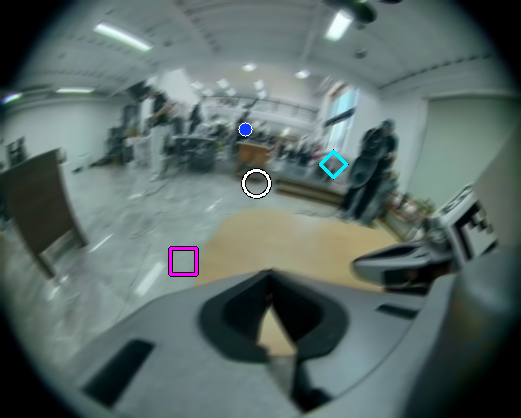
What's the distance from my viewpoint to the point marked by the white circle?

2.50 meters.

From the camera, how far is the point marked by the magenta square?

0.68 meters.

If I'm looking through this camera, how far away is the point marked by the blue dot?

I'd say 3.69 meters.

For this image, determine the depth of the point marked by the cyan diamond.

Looks like 2.80 meters.

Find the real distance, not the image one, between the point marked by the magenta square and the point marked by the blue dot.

About 4.27 meters apart.

